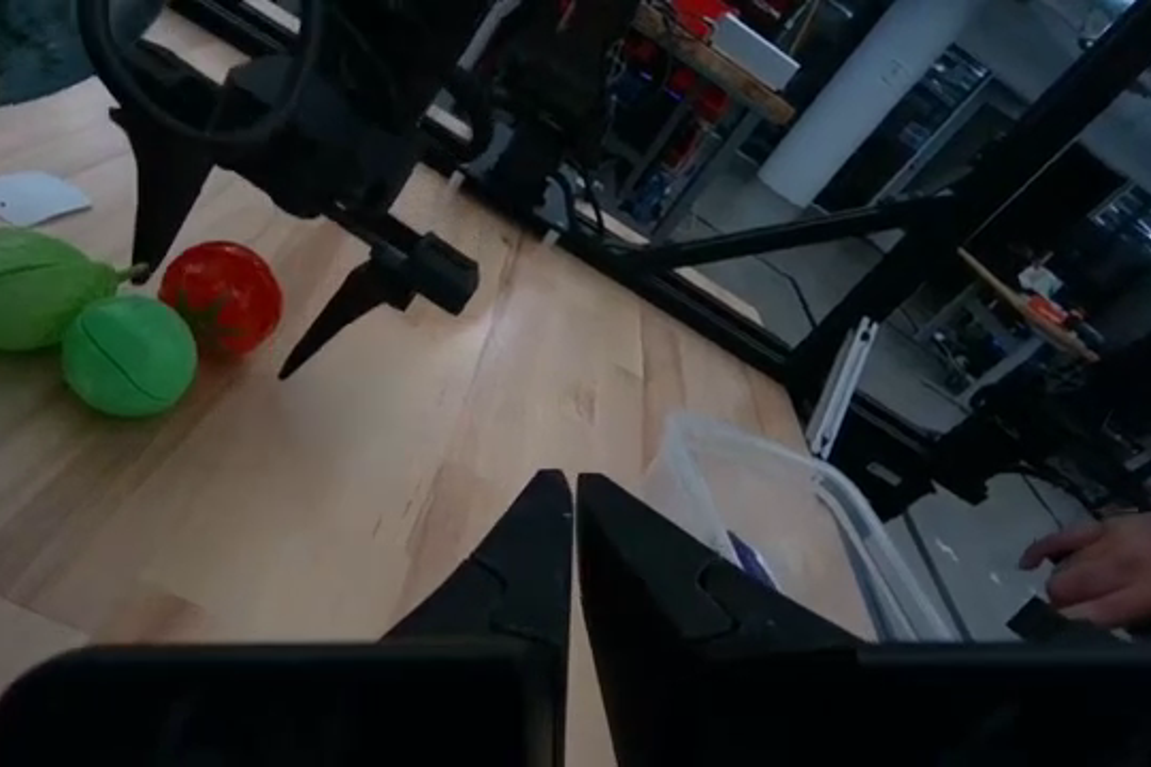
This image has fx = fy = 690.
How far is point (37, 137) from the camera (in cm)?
39.2
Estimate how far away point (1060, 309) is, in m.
4.55
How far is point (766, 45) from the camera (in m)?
2.24
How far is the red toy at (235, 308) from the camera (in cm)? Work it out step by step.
Actual size ≈ 5.2 cm
Opposite edges: (188, 251), (263, 341)
Size in pixels = √((263 − 188)² + (341 − 251)²) = 117 px
Depth = focal length × actual size ÷ size in pixels = 690 × 5.2 ÷ 117 = 30.7 cm
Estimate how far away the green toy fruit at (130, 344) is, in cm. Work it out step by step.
Actual size ≈ 4.7 cm
Opposite edges: (130, 297), (130, 416)
Size in pixels = 416 − 297 = 119 px
Depth = focal length × actual size ÷ size in pixels = 690 × 4.7 ÷ 119 = 27.3 cm
